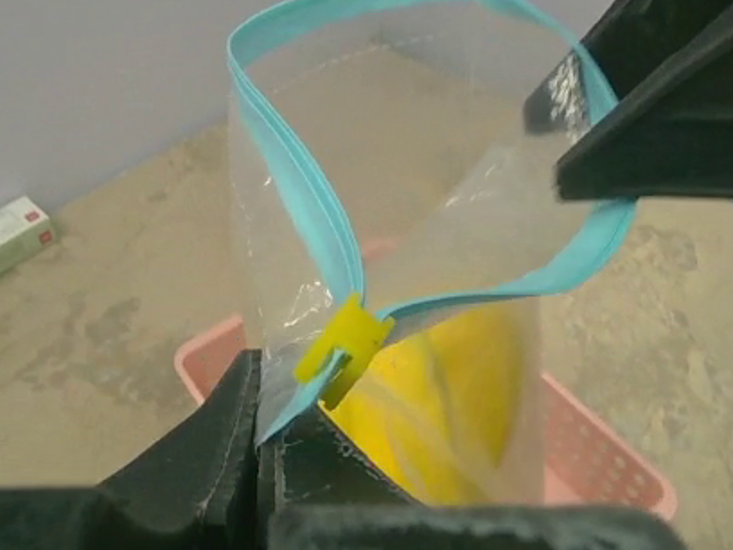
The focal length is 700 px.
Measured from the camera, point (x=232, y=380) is 12.2 cm away.
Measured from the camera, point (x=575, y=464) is 51.3 cm away.
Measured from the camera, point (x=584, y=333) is 63.2 cm away.
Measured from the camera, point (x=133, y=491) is 7.5 cm away.
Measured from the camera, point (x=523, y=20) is 24.8 cm away.
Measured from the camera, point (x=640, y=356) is 61.4 cm away.
